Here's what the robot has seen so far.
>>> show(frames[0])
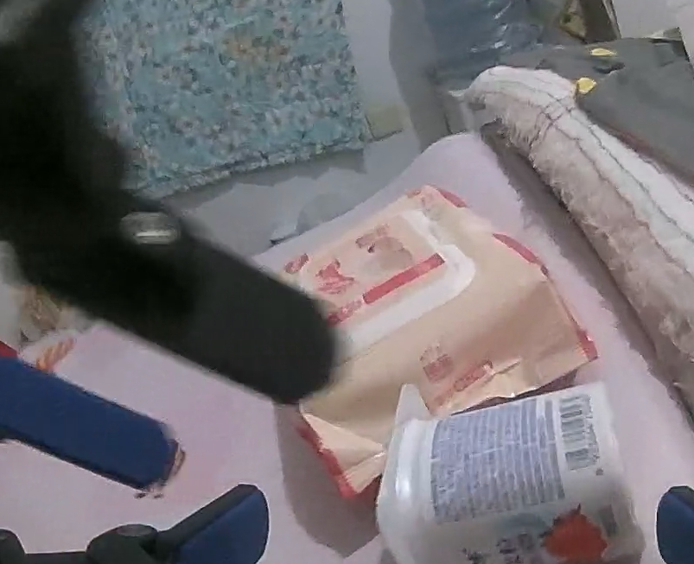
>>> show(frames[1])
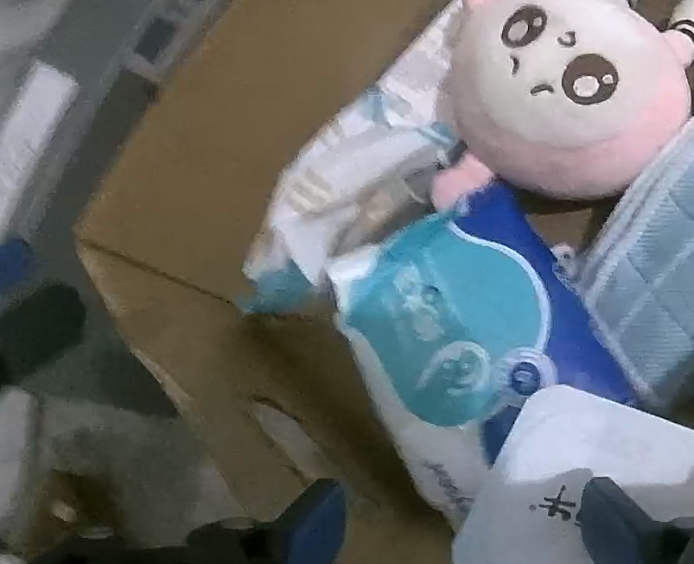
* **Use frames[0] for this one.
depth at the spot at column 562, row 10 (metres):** 1.5
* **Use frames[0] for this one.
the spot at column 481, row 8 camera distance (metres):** 1.4
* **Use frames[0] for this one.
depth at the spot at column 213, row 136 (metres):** 1.7
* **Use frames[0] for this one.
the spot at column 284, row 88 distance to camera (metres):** 1.7
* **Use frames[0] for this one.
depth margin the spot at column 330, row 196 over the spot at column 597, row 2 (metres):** 0.4
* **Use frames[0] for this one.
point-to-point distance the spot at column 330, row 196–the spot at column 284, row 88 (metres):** 0.3
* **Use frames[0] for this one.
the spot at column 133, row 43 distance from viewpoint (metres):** 1.6
